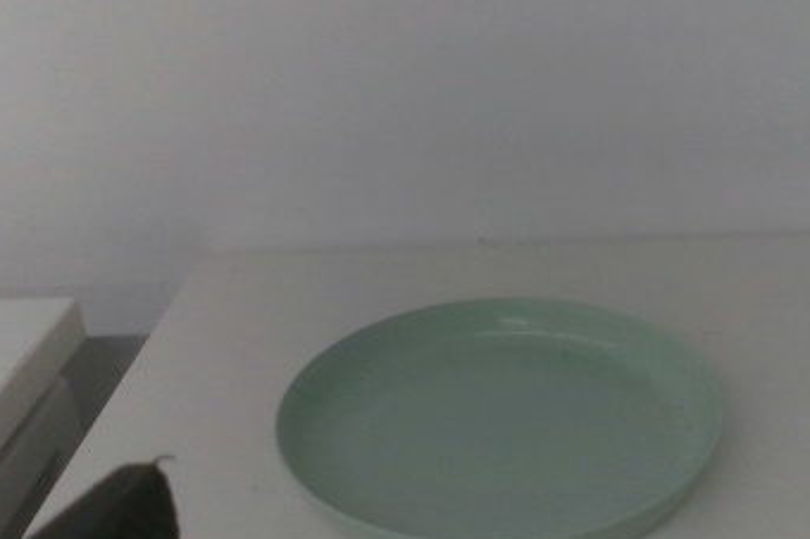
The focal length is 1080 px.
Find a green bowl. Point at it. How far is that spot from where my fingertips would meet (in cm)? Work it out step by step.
Where the fingertips would meet: at (519, 520), depth ≈ 11.9 cm
Green bowl: at (499, 430), depth ≈ 45.8 cm
Forward = object depth - fingertip depth = 45.8 - 11.9 = 33.9 cm
Right of the fingertips ≈ 0.2 cm
Down from the fingertips ≈ 4.4 cm
Distance = √(forward² + right² + down²) = √(33.9² + 0.2² + 4.4²) = 34.2 cm
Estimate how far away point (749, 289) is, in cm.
56.9
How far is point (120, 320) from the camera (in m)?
0.68
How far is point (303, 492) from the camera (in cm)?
40.0
